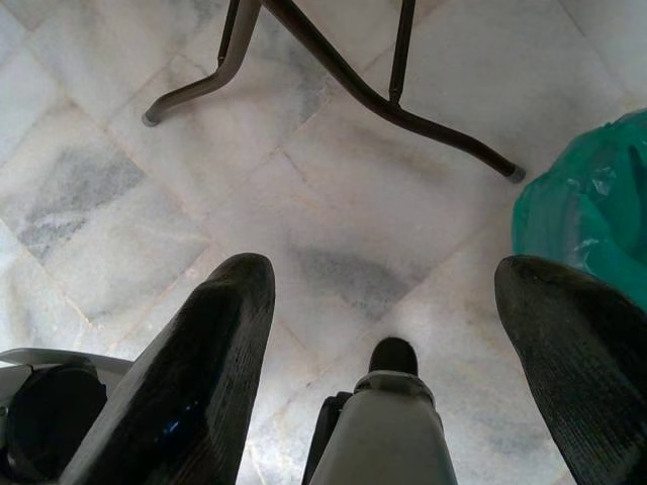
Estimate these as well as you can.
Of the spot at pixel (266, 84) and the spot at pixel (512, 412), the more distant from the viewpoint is the spot at pixel (266, 84).
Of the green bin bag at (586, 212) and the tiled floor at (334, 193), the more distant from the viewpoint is the tiled floor.
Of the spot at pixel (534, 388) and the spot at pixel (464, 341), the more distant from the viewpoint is the spot at pixel (464, 341).
